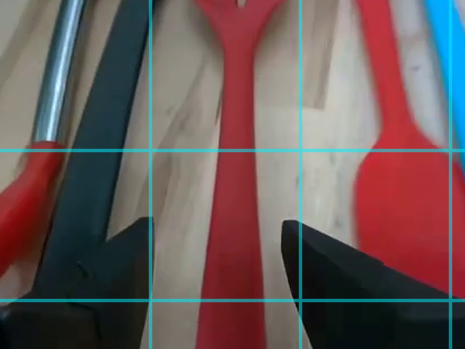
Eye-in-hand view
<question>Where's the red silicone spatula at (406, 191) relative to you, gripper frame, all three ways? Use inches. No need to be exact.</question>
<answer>3 inches to the right, 0 inches up, 1 inch forward</answer>
